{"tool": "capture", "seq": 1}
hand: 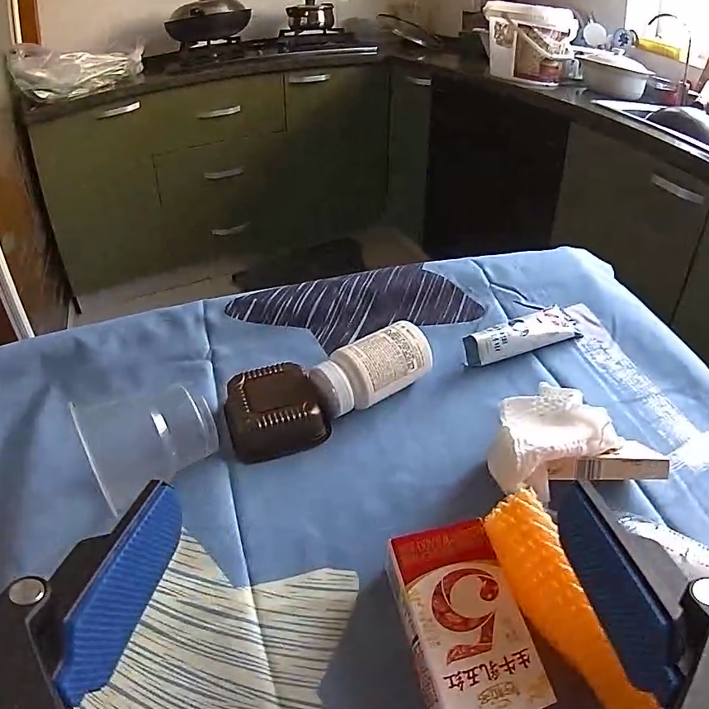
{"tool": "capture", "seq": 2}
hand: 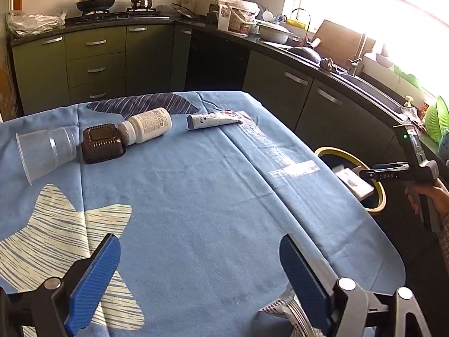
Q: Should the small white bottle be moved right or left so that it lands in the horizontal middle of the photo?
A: right
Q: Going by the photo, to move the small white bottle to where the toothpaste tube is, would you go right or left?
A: right
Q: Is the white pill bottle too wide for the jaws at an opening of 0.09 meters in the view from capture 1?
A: nope
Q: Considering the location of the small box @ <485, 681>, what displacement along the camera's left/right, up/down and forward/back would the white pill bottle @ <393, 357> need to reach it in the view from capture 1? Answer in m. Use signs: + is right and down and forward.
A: (0.035, 0.146, -0.165)
